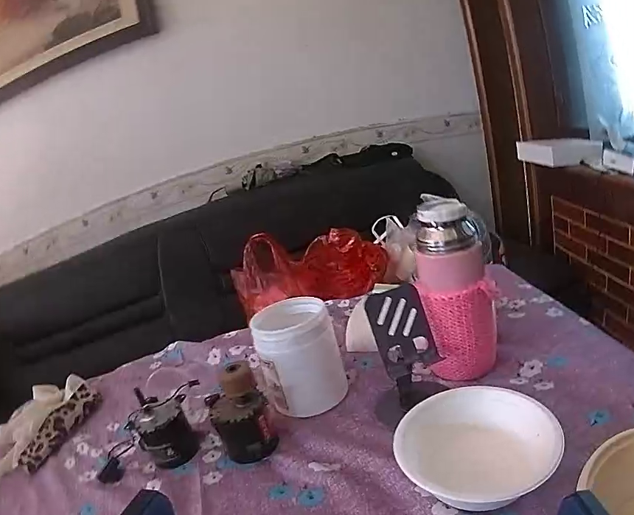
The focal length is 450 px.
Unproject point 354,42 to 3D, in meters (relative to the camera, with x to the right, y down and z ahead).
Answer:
(0.125, -0.865, 1.657)

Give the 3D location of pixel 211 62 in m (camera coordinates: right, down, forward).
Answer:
(-0.402, -0.750, 1.582)

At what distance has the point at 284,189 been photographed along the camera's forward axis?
1556 millimetres

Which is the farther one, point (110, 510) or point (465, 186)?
point (465, 186)

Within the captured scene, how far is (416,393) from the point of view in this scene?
45.0 centimetres

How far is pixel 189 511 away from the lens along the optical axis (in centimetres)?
35.4

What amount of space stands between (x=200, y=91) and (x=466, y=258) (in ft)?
4.814

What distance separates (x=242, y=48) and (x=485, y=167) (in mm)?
1105

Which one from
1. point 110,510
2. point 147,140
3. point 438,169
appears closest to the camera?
point 110,510

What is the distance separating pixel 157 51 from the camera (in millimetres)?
1528

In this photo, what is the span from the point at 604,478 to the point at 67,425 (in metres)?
0.633

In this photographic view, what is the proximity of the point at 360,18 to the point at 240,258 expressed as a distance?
41.71 inches

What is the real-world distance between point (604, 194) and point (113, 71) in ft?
5.486

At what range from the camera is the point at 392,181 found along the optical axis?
1.554m

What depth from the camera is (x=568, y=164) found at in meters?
1.133

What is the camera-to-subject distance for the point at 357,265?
4.083ft

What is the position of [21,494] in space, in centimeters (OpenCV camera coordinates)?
(-39.0, 26.7, 42.9)

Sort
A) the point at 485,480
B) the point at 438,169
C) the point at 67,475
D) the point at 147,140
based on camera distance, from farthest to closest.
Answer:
the point at 438,169 > the point at 147,140 > the point at 67,475 > the point at 485,480

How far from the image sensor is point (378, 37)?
1666mm

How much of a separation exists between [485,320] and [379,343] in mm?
115

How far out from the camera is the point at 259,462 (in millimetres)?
408

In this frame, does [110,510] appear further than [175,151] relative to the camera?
No
